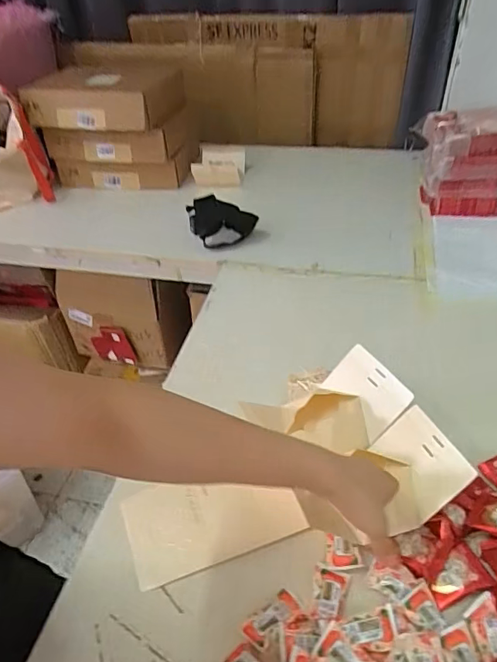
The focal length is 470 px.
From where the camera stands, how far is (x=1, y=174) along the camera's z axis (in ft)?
3.956

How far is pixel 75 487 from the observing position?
1398 mm

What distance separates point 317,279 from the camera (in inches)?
38.11

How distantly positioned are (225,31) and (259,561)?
1475mm

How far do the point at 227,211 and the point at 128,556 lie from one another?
2.522 feet

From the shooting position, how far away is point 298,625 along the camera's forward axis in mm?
469

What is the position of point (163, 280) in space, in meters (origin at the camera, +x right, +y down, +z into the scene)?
(-0.202, -0.118, 1.112)

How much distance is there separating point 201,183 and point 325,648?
111.6 centimetres

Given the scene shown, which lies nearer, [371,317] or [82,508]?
[371,317]

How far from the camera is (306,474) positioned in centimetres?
39.1

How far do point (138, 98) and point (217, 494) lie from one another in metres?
0.968

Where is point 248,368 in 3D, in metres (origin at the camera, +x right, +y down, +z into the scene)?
(0.000, 0.082, 0.996)

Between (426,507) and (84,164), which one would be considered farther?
(84,164)

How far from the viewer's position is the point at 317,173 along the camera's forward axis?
1.398 metres

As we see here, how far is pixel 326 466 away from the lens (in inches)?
15.53

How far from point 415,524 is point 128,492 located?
35.5cm

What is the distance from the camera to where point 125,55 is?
1.504 meters

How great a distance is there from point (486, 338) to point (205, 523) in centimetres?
60.5

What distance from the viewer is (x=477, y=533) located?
0.531m

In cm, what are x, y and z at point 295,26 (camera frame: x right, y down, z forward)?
(13.1, -84.1, 134.1)

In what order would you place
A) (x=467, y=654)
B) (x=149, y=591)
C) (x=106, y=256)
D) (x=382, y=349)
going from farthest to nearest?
1. (x=106, y=256)
2. (x=382, y=349)
3. (x=149, y=591)
4. (x=467, y=654)

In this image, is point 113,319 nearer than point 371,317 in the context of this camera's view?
No

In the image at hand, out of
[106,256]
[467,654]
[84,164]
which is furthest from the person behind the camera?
[84,164]
